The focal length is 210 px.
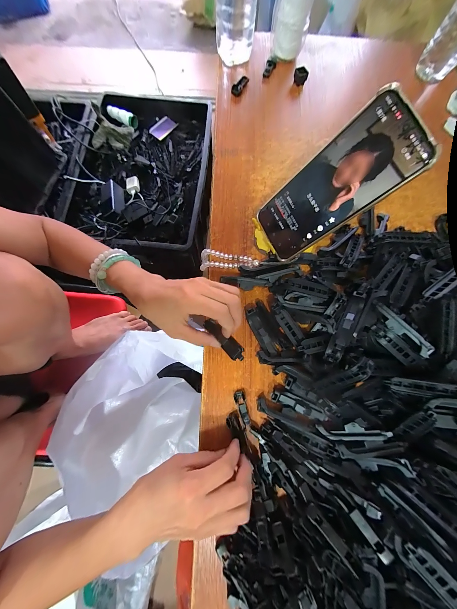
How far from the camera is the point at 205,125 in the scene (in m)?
0.777

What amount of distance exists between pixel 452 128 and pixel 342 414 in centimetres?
55.9

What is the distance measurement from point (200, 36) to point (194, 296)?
201.0 cm

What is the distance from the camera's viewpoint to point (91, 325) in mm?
468

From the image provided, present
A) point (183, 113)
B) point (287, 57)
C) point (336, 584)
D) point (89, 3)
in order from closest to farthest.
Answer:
point (336, 584), point (287, 57), point (183, 113), point (89, 3)

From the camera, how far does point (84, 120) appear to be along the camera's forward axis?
0.767 m

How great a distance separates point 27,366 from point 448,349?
47.9cm

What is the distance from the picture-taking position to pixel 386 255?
29.4cm

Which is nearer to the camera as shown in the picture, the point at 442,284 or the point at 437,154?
the point at 437,154

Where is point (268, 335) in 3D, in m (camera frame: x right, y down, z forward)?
(0.054, 0.042, 0.286)

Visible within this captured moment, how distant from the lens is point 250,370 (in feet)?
0.929

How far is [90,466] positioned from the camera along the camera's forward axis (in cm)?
39.1

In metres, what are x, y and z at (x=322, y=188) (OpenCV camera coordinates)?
(0.104, -0.128, 0.232)

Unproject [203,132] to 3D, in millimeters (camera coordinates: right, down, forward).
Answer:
(-94, -645, 790)

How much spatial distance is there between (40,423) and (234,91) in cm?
67.7

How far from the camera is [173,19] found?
135.1cm

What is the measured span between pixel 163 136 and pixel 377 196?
0.879 m

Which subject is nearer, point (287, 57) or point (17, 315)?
point (17, 315)

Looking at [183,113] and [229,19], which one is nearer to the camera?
[229,19]

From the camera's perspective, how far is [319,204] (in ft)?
0.784

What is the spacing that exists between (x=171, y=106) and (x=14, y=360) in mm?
957

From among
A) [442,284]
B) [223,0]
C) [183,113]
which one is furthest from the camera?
[183,113]

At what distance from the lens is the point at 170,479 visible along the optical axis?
0.201 m
